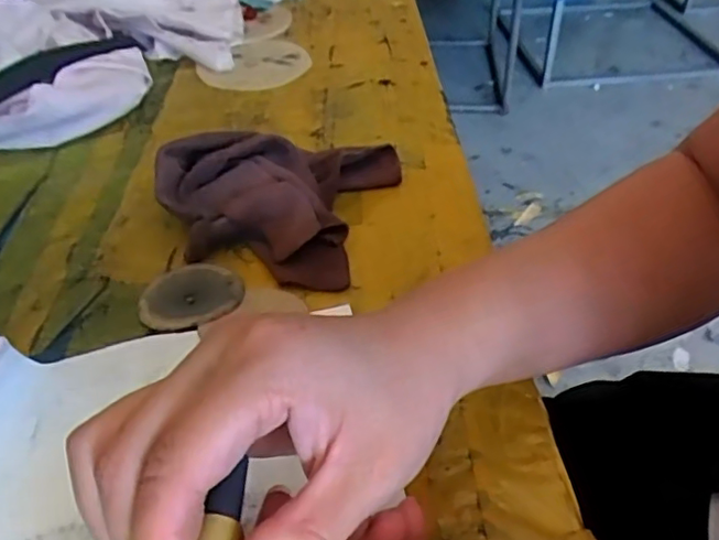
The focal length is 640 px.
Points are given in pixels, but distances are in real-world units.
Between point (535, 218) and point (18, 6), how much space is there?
3.892 ft

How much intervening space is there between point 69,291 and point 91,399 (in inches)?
3.64

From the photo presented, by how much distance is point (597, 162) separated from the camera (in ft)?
5.472

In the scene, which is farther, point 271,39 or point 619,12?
point 619,12

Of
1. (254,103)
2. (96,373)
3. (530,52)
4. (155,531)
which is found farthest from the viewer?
(530,52)

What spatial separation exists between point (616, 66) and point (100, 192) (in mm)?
1894

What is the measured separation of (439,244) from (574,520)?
0.616ft

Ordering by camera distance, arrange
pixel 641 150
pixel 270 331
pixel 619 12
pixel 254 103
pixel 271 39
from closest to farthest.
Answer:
pixel 270 331, pixel 254 103, pixel 271 39, pixel 641 150, pixel 619 12

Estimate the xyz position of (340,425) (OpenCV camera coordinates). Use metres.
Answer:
(-0.005, 0.046, 0.189)

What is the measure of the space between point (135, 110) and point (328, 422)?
44.0 centimetres

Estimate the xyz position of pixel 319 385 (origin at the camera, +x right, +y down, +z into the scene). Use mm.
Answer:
(-11, 33, 182)

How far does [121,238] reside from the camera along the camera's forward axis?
420mm

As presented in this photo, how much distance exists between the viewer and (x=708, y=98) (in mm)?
1803

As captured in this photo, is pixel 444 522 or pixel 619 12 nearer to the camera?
pixel 444 522

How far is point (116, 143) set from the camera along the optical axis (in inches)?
19.93

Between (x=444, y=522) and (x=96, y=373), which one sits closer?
(x=444, y=522)

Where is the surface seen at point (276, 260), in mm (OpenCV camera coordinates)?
(-50, -6, 389)

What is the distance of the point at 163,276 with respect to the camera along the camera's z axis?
15.45 inches

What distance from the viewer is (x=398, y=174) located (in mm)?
459

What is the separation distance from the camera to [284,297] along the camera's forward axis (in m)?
0.376

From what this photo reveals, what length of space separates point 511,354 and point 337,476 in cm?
9.9

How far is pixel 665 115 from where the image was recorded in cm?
176.2

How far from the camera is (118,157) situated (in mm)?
494
